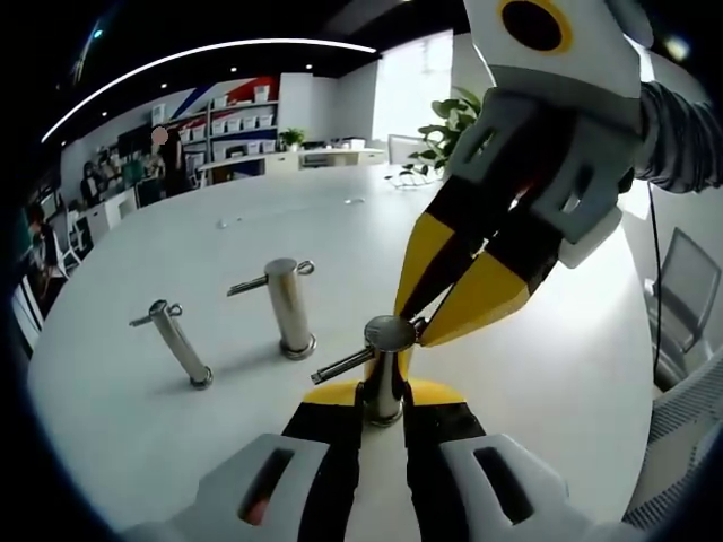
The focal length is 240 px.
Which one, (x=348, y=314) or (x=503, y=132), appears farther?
(x=348, y=314)

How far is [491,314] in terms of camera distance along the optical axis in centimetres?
7.8

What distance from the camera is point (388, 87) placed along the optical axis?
125.74 inches

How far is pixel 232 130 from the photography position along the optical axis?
11.347ft

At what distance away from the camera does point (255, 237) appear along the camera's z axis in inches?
12.10

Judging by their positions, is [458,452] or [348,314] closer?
[458,452]

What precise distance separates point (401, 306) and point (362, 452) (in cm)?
7.9

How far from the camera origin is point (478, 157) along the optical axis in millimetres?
90

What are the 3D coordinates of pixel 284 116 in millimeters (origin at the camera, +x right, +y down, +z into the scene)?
(-1999, -3405, 3989)

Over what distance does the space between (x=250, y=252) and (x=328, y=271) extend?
0.380ft

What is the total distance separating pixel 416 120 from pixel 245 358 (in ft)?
12.416

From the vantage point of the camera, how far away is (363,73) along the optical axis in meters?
3.519

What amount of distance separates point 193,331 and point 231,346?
0.147 ft

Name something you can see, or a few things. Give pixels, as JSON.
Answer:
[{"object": "cotter pin", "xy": [340, 366]}]

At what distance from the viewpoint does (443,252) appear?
0.304 feet

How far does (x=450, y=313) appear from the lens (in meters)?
0.086

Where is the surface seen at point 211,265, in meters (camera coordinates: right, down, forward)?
(-0.199, -0.013, 0.237)

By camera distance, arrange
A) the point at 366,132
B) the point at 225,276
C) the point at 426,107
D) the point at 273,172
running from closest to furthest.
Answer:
the point at 225,276 < the point at 273,172 < the point at 426,107 < the point at 366,132
